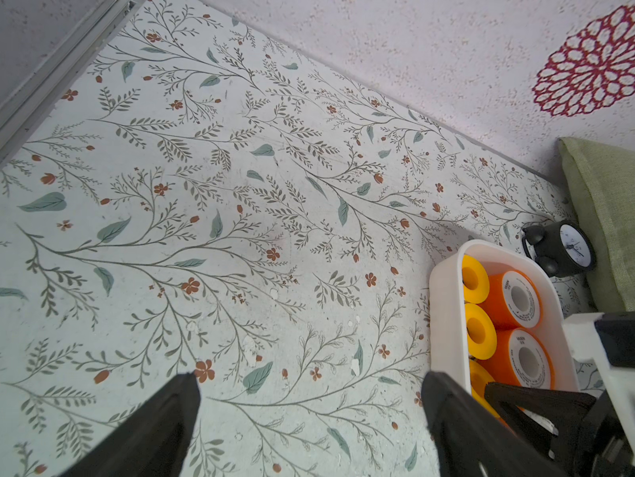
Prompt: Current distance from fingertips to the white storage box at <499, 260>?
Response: about 0.362 m

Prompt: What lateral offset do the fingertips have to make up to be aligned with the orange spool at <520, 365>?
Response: right 0.229 m

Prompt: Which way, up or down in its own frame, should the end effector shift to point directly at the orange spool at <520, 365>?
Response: down

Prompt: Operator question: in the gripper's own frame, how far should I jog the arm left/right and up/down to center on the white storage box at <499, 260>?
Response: right 0.246 m, down 0.103 m

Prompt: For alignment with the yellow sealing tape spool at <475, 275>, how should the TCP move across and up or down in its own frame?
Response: right 0.198 m, down 0.105 m

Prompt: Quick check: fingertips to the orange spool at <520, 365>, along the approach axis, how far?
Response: about 0.144 m

